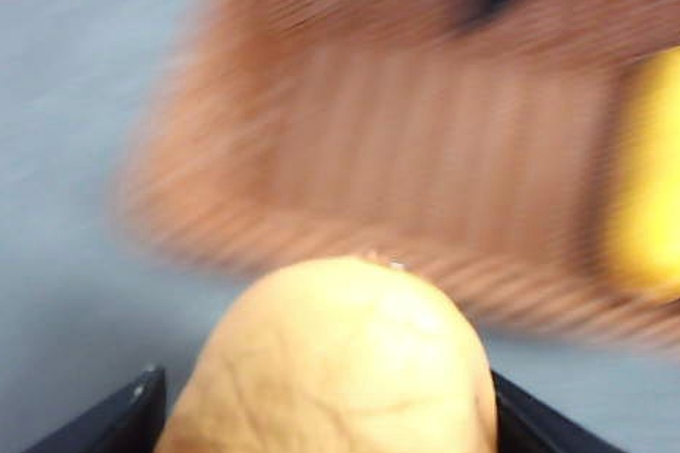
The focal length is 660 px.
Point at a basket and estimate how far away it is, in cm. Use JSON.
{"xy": [421, 137], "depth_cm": 38.9}
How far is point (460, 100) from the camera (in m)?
0.394
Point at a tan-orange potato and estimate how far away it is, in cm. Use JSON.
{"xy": [326, 436], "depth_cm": 8.7}
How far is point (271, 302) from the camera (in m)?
0.102
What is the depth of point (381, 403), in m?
0.088
